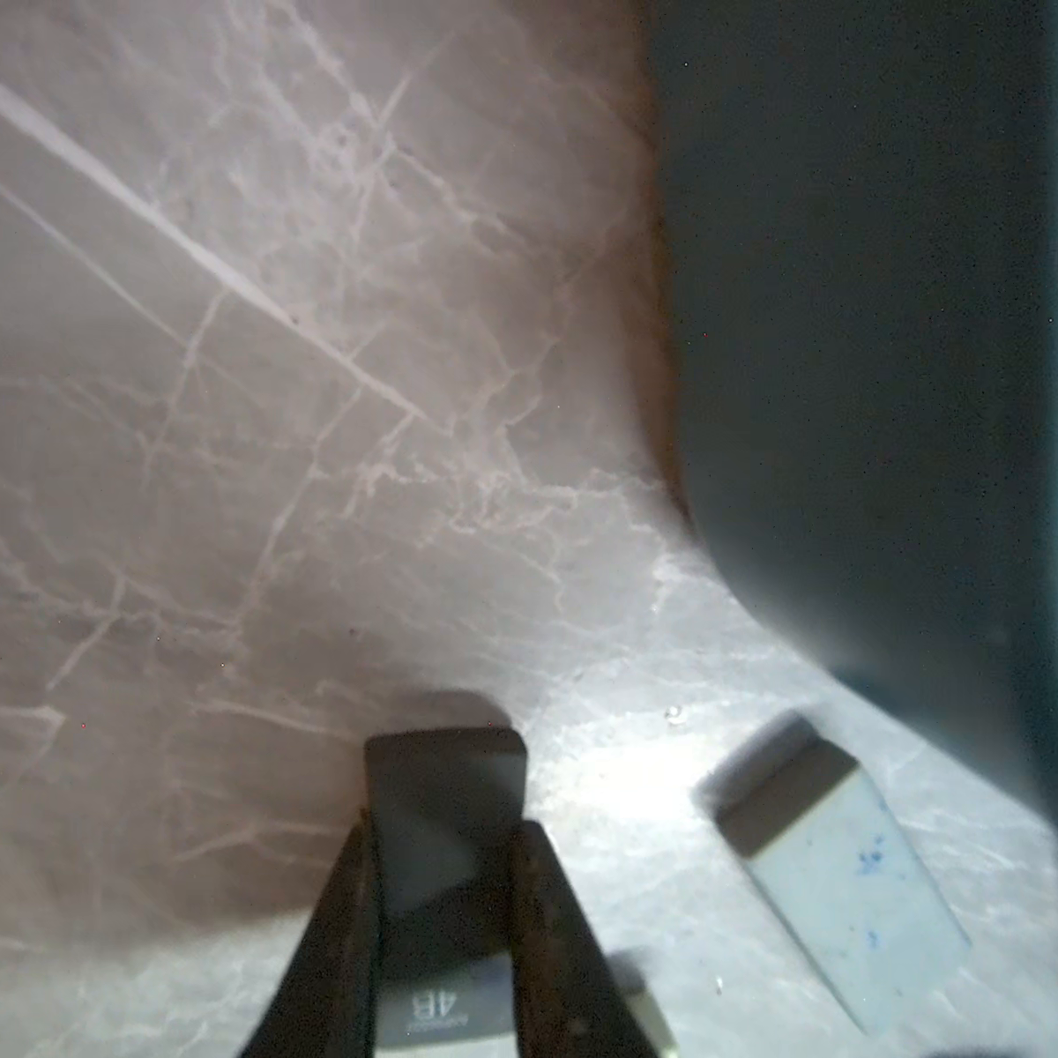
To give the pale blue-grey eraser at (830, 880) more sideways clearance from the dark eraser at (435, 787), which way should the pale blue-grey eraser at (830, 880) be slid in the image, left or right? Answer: right
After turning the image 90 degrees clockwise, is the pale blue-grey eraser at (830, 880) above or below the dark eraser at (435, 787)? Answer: below
